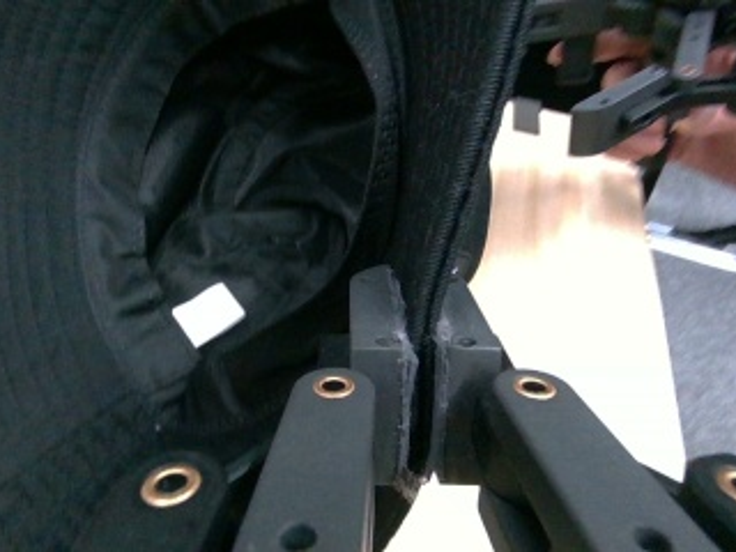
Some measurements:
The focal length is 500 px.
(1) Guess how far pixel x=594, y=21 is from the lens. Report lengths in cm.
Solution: Around 24.6 centimeters.
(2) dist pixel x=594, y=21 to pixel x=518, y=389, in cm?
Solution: Around 24.2 centimeters.
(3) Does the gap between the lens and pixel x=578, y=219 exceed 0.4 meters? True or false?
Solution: False.
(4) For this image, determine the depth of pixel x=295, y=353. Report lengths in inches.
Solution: Around 9.1 inches.
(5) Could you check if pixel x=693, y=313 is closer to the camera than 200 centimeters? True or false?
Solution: True.
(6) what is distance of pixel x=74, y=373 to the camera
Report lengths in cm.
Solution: Around 19.9 centimeters.
